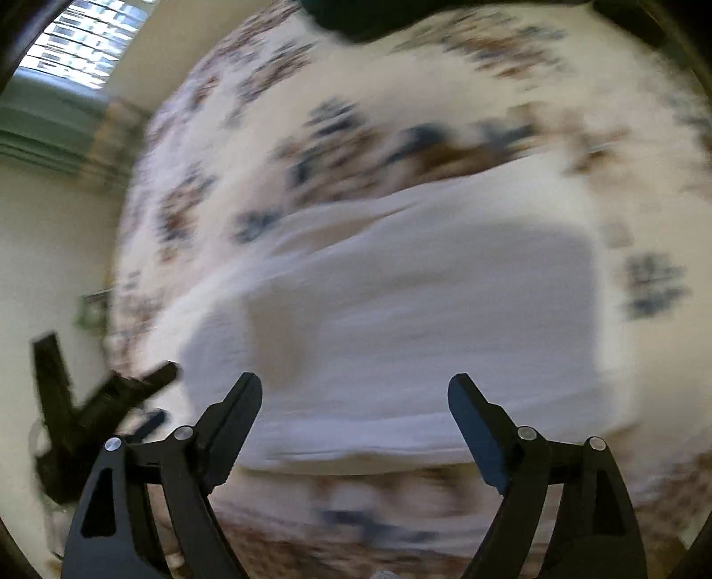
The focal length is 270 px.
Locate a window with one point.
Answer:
[80,40]

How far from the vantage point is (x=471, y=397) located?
0.278ft

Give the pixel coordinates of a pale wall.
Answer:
(45,245)

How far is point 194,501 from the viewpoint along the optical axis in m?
0.04

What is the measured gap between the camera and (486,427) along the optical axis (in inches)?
2.76

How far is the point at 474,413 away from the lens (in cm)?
7.9

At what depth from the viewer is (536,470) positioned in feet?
0.16

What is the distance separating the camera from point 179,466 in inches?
1.96

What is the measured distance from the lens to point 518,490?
0.145ft

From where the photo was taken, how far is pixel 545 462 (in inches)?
1.94
